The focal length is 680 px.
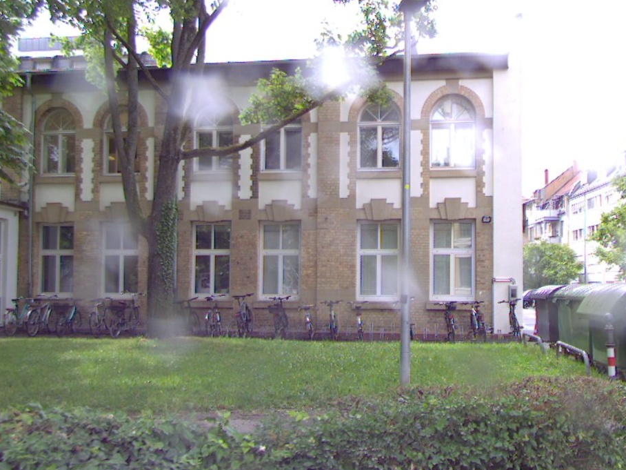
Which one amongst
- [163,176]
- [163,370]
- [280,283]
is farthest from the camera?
[280,283]

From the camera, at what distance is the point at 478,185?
19.3 meters

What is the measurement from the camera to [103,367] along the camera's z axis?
366 inches

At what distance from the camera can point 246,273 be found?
20048 mm

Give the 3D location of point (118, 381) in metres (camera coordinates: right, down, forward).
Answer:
(-2.37, 1.71, 8.18)

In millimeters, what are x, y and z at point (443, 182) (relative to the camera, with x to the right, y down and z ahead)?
(3740, -1425, 19484)

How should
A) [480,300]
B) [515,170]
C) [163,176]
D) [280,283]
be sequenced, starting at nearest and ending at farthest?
[163,176] < [480,300] < [515,170] < [280,283]

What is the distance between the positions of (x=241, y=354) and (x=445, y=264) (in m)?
10.1

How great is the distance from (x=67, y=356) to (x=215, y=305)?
31.1 ft

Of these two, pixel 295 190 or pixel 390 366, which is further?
pixel 295 190

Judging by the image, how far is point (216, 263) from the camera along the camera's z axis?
24.1m

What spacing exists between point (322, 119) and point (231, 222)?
13.0 feet

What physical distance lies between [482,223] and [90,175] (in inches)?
464

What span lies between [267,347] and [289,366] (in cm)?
253

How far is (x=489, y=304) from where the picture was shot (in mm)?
18966

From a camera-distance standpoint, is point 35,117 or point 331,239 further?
point 35,117

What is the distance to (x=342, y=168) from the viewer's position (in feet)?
65.1

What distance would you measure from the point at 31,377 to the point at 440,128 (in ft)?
47.8

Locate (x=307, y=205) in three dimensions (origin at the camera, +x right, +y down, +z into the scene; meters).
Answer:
(-0.16, -0.82, 19.92)

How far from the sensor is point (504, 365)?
33.2 feet

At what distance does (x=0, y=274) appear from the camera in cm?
2045

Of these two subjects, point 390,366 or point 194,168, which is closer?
point 390,366

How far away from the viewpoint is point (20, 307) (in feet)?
64.2
